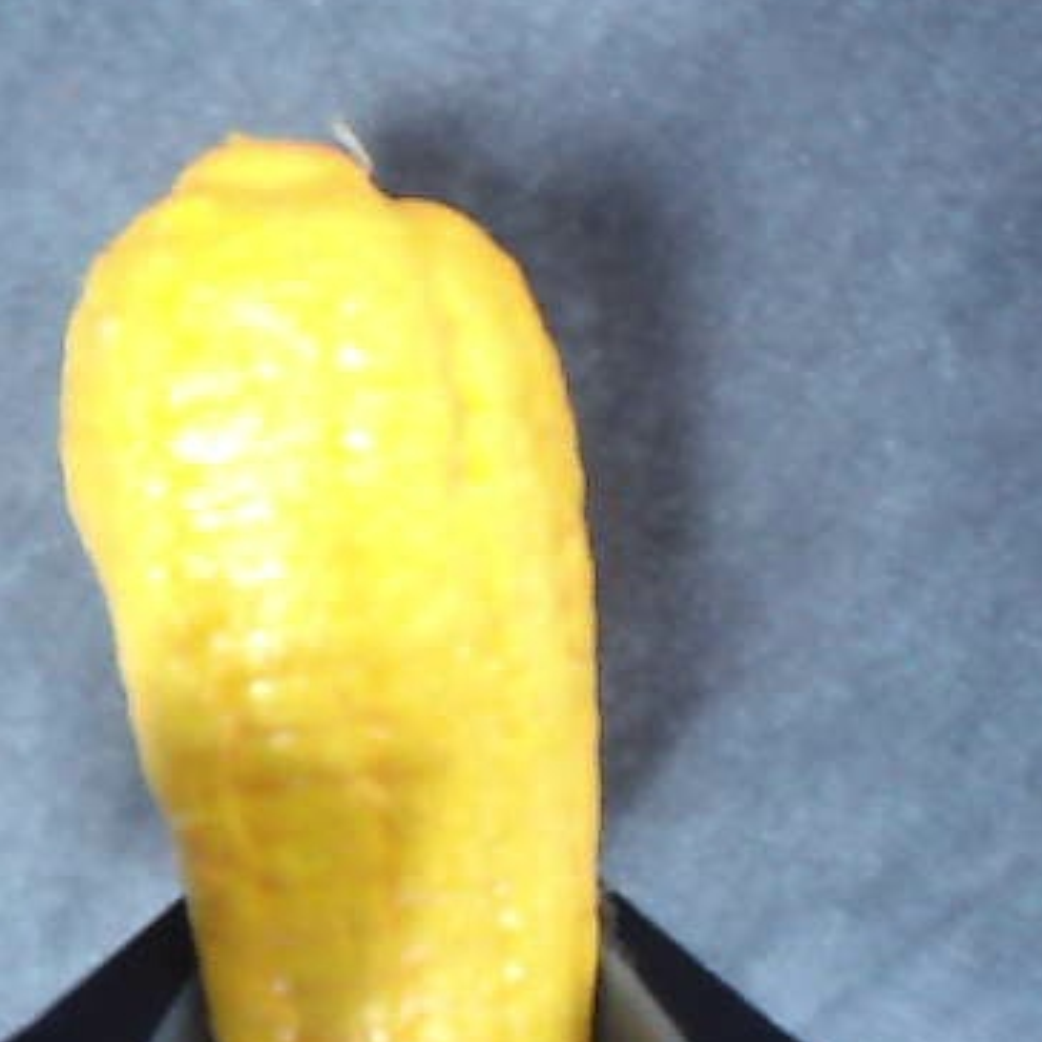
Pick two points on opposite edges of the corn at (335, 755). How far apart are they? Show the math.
Real span ~ 3.7 cm
Endpoints: (146, 776), (595, 728)
Span in pixels = sqrt((595 - 146)**2 + (776 - 728)**2) = 452 px
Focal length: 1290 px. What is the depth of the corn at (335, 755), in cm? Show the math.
Depth = focal length * real span / span in pixels = 1290 * 3.7 / 452 = 10.6 cm
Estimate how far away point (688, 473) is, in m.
0.132
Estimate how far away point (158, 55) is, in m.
0.125
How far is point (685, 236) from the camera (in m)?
0.128
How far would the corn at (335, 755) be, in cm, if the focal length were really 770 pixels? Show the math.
Depth = focal length * real span / span in pixels = 770 * 3.7 / 452 = 6.3 cm
